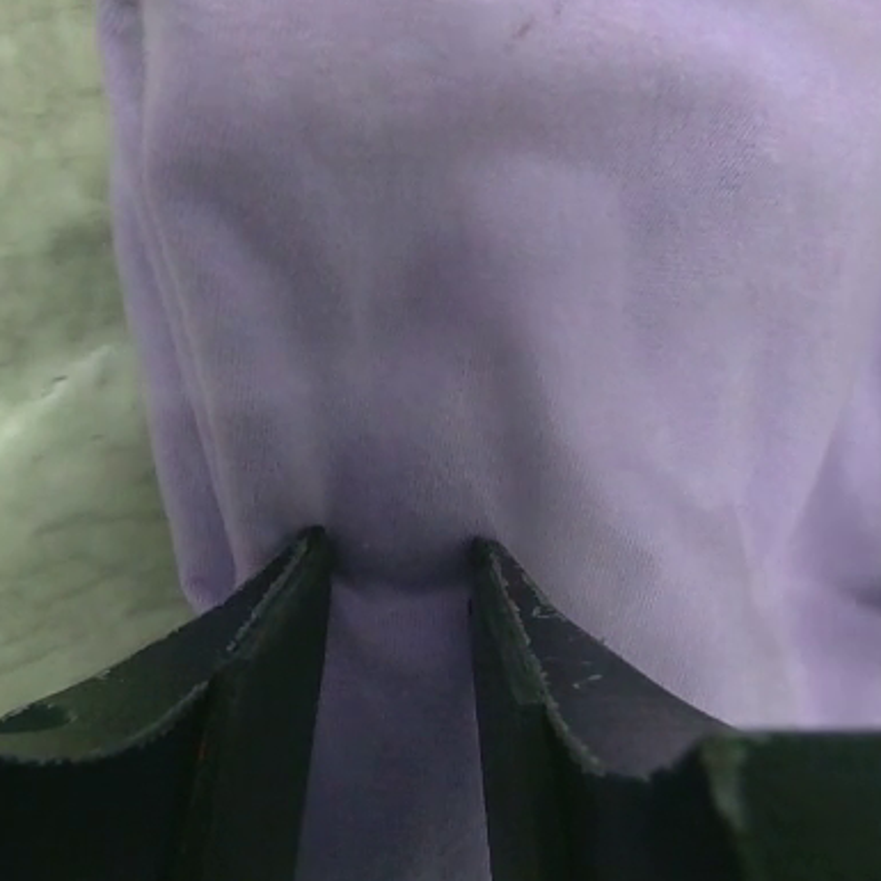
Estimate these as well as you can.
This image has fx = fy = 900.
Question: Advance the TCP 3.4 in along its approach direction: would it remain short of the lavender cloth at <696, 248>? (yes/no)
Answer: no

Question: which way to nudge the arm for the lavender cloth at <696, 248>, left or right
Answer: right

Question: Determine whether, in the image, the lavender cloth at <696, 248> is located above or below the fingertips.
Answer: above

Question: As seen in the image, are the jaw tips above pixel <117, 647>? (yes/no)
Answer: yes

